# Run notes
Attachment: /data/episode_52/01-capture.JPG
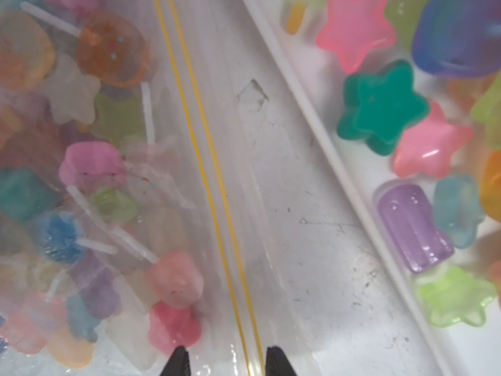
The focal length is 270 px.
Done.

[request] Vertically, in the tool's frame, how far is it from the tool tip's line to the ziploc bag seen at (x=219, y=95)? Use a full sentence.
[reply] Measured in the wrist cam image, the ziploc bag seen at (x=219, y=95)'s vertical distance from the end effector's aim line is 78 mm up.
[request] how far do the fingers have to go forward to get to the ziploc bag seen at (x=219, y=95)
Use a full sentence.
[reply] The forward distance from the fingertips along the approach axis to the ziploc bag seen at (x=219, y=95) is 42 mm.
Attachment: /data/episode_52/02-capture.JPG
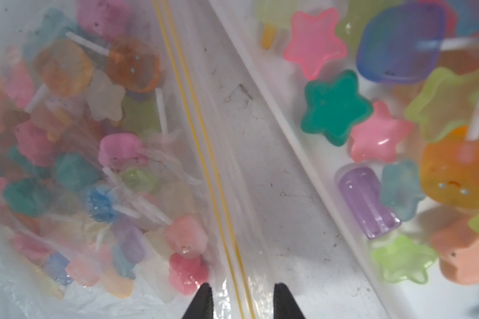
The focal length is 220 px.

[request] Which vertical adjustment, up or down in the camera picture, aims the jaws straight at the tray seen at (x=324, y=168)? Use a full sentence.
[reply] To line up on the tray seen at (x=324, y=168), the camera view shows the gripper should go up.
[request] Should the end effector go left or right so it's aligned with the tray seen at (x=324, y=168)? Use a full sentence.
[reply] Relative to my fingers, the tray seen at (x=324, y=168) is on my right.
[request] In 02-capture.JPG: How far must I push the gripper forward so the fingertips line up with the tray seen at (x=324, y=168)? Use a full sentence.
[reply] For the fingertips to be even with the tray seen at (x=324, y=168), the arm must advance 21 mm.
